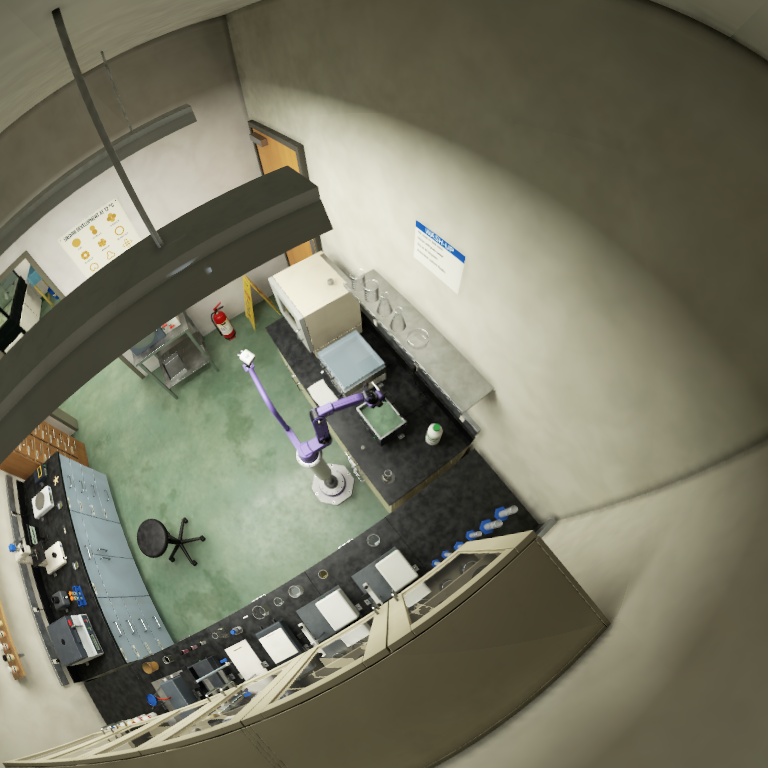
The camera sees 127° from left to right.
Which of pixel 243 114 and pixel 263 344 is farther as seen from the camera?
pixel 263 344

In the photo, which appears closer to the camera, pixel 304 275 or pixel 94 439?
pixel 304 275

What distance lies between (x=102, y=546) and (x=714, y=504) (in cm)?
383.5

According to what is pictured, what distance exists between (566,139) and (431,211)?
2.247ft

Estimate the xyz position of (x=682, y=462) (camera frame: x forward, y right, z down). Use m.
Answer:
(0.790, 0.949, 0.250)

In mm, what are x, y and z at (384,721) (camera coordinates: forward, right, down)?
(470, 1, 695)

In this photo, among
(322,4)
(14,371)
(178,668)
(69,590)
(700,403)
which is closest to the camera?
(14,371)

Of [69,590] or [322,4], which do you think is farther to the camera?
[69,590]

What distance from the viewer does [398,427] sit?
6.798ft

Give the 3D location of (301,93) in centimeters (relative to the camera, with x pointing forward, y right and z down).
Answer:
(137.8, -45.0, -158.3)

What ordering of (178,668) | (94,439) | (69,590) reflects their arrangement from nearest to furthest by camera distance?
(178,668) < (69,590) < (94,439)

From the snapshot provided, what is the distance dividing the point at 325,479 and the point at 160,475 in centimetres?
192.6

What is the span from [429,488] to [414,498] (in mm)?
112

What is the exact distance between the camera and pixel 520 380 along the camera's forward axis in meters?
1.39

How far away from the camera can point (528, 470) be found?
173.5 centimetres

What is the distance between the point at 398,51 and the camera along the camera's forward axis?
30.72 inches

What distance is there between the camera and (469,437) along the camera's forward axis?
84.33 inches

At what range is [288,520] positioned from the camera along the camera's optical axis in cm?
277.8

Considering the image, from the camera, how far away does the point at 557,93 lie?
0.54 metres

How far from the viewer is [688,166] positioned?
40.4cm

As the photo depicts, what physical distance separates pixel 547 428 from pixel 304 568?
2.28 metres

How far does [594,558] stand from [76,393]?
5.53 metres

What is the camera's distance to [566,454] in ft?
4.46
